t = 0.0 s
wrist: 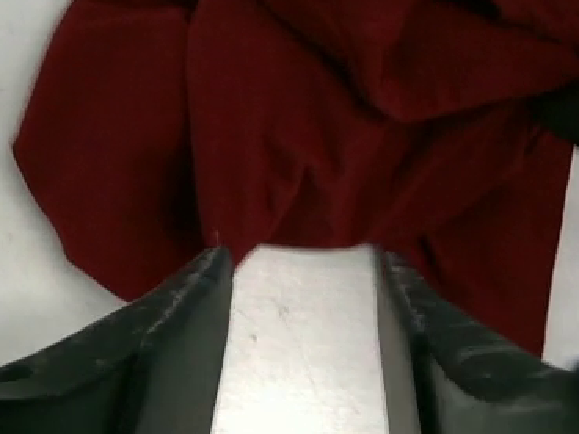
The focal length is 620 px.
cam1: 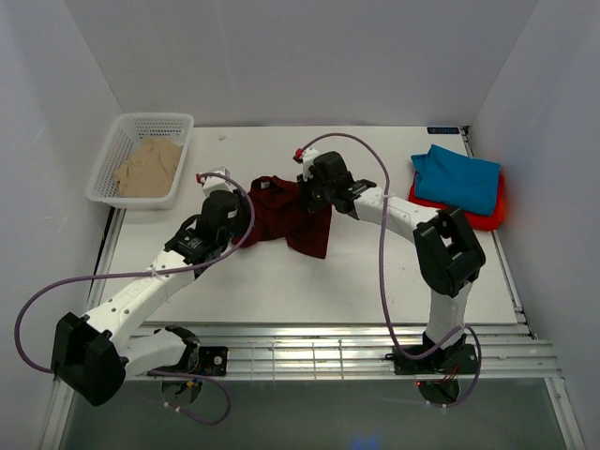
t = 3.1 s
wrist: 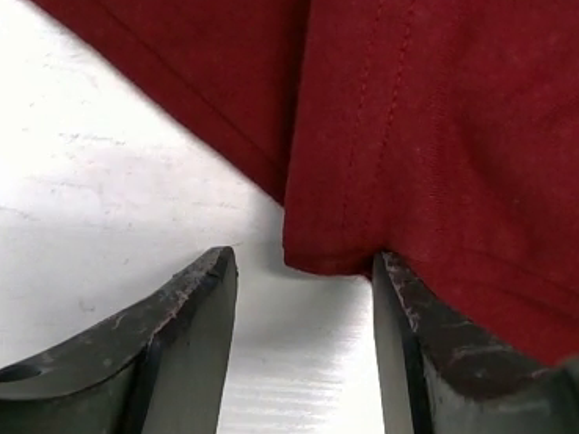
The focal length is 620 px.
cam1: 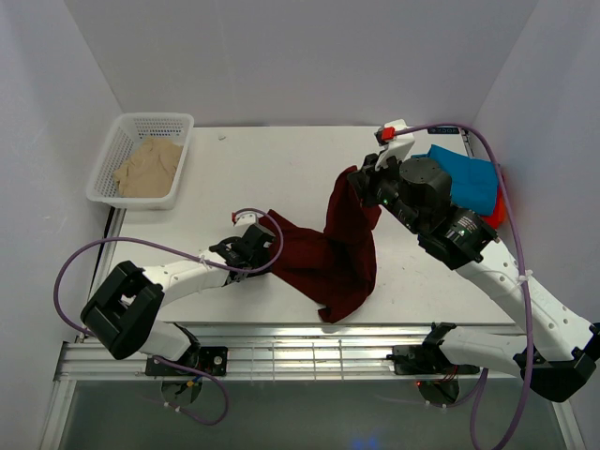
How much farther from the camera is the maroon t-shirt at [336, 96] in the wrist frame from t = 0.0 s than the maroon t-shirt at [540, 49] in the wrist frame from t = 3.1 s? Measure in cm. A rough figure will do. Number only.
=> 10
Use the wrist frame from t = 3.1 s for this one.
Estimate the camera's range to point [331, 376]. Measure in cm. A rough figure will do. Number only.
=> 17
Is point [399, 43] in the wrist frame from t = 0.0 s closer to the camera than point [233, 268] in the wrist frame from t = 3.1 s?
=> no
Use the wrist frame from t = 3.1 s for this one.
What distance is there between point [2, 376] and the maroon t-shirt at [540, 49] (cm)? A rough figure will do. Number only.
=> 13
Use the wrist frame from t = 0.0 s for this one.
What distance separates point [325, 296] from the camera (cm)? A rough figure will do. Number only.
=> 33
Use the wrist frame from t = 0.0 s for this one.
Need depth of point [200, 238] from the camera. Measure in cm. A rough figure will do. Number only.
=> 29
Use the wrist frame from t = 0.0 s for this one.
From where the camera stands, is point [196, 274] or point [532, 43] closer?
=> point [196, 274]
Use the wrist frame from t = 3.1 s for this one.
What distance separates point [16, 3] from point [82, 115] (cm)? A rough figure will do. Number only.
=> 3
